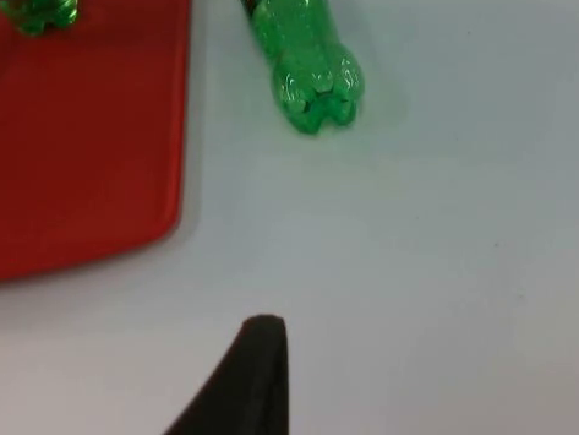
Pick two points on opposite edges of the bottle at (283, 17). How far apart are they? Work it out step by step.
Real span ≈ 5.7 cm
Edge pixels: (252, 29), (327, 2)
Apparent span = sqrt((327 - 252)^2 + (29 - 2)^2) = 80 px
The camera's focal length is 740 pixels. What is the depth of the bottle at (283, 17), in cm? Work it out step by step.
Depth = focal length * real span / apparent span = 740 * 5.7 / 80 = 52.7 cm
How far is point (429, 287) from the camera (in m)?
0.43
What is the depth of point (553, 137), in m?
0.51
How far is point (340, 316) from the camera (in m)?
0.42
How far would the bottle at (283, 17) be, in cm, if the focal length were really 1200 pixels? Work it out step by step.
Depth = focal length * real span / apparent span = 1200 * 5.7 / 80 = 85.5 cm
